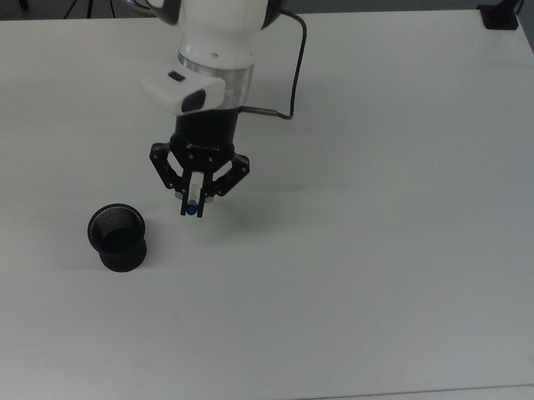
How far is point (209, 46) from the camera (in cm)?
52.2
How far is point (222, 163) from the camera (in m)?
0.639
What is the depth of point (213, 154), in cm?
63.0
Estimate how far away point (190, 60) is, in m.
0.539
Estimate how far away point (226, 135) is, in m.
0.596
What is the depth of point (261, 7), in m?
0.509
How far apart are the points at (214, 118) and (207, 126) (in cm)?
1.4
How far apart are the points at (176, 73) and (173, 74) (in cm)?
0.3
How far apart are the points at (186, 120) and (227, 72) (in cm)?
8.3
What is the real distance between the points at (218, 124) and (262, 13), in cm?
13.1
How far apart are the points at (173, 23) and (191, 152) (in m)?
0.155
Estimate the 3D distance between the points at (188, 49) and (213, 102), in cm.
6.3
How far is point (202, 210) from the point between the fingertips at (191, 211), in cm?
1.8
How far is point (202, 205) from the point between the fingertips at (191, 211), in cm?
2.8
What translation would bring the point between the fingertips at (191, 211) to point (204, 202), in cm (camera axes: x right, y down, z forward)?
1.8, -1.3, -1.9
